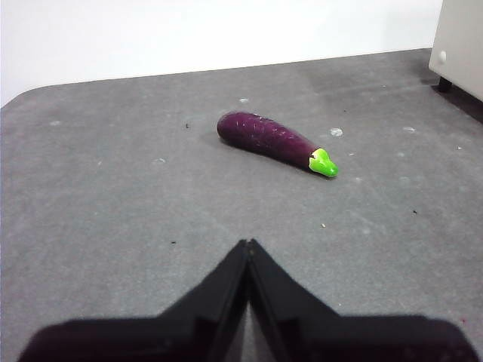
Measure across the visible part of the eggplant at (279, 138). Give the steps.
Real size: about 3.8 cm
Edge pixels: (273, 158), (284, 126)
Apparent size = sqrt((284 - 273)^2 + (158 - 126)^2) = 34 px
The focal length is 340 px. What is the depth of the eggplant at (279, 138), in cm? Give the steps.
Depth = focal length * real size / apparent size = 340 * 3.8 / 34 = 38.0 cm
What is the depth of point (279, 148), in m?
0.384
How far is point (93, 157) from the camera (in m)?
0.438
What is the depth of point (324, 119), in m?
0.484
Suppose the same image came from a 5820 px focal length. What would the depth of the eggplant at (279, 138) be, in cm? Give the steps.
Depth = focal length * real size / apparent size = 5820 * 3.8 / 34 = 650.5 cm
